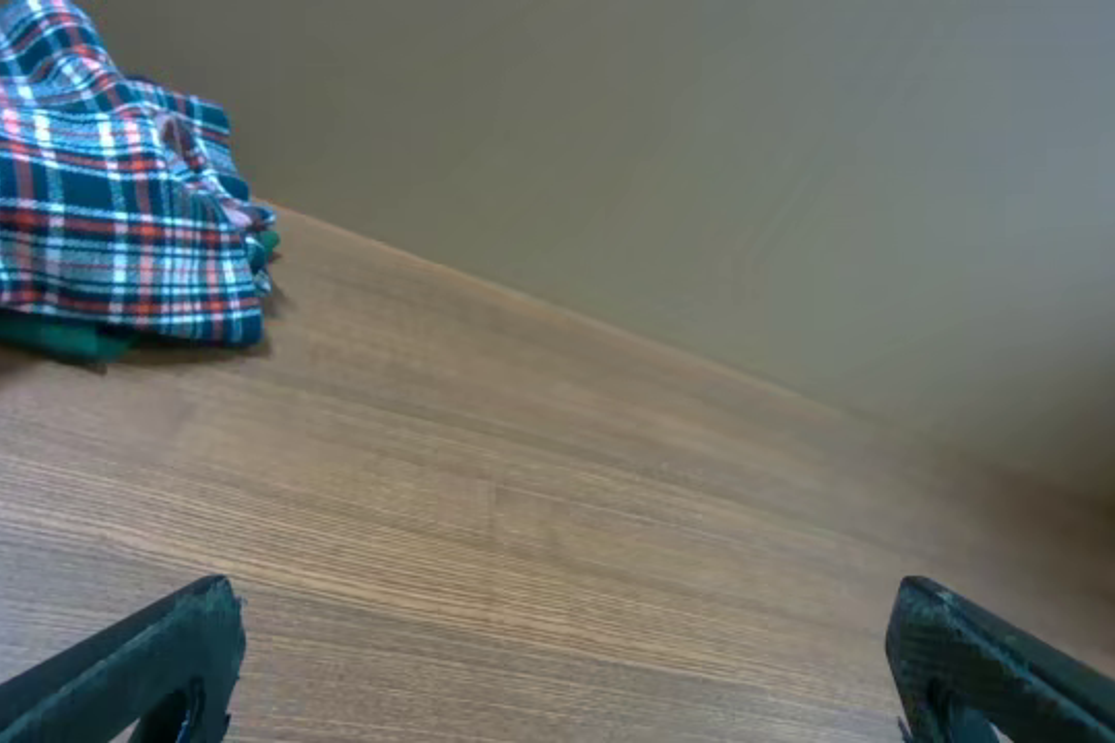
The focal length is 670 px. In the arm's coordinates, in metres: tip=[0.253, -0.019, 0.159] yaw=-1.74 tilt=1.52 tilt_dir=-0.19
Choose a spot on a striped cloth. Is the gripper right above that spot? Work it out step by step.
Striped cloth: at (85, 219)
Spot straight below the gripper: below the image
Error right in the image ≈ -0.203 m
Error up in the image ≈ 0.238 m
Image right, in the arm's axes = (cos(yaw), sin(yaw)) = (cos(-1.74), sin(-1.74)) = (-0.168, -0.986)
Image up, in the arm's axes = (-sin(yaw), cos(yaw)) = (0.986, -0.168)
Move = error right × image right + error up × image up = -0.203 × (-0.168, -0.986) + 0.238 × (0.986, -0.168) = (0.269, 0.160) m
Target = tip + move = (0.253, -0.019) + (0.269, 0.160) = (0.522, 0.141) m
Distance to move = √(0.269² + 0.160²) = 0.313 m
Lined up (within 0.02 m)? 0.313 ≥ 0.02, so no
